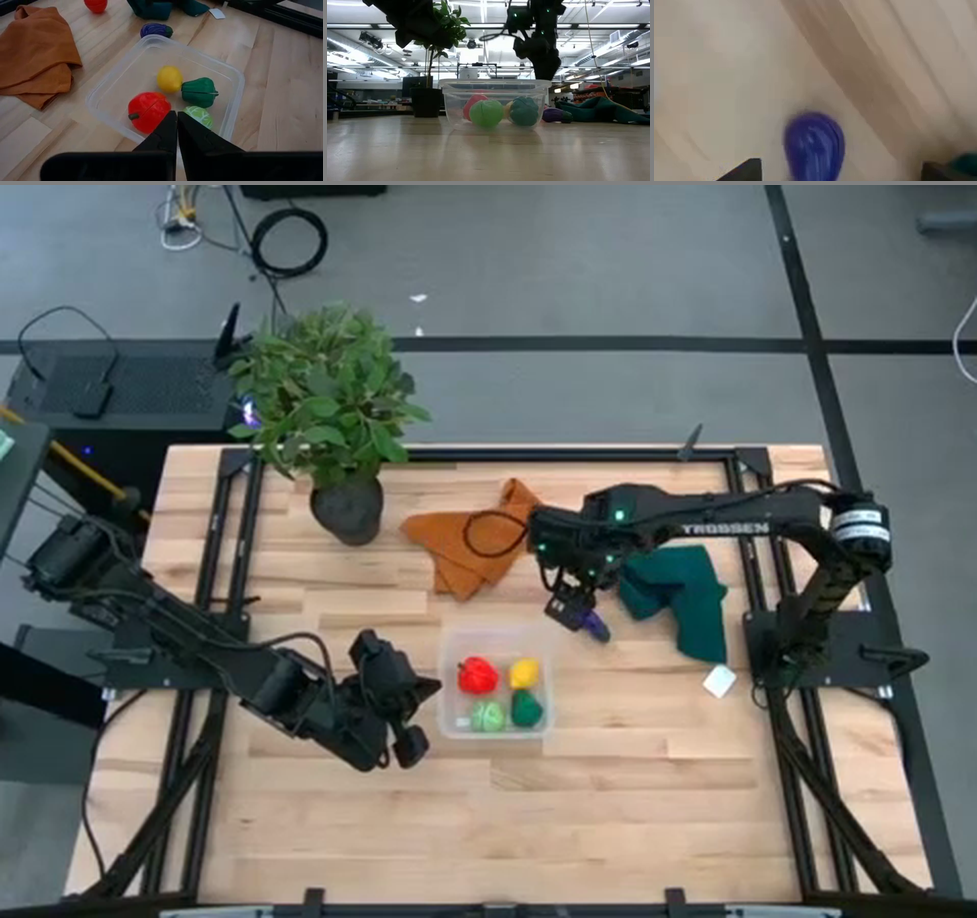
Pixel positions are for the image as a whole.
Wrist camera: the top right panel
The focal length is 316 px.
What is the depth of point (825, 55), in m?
0.19
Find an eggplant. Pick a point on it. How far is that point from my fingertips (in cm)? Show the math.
Where the fingertips would meet: at (841, 175), depth ≈ 10.9 cm
Eggplant: at (812, 161), depth ≈ 17.8 cm
Ahead = object depth − fingertip depth = 17.8 − 10.9 = 6.9 cm
Right of the fingertips ≈ -1.0 cm
Down from the fingertips ≈ 0.4 cm
Distance = √(ahead² + right² + down²) = √(6.9² + (-1.0)² + 0.4²) = 7.0 cm
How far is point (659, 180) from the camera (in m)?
0.21
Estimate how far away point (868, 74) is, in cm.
19.3
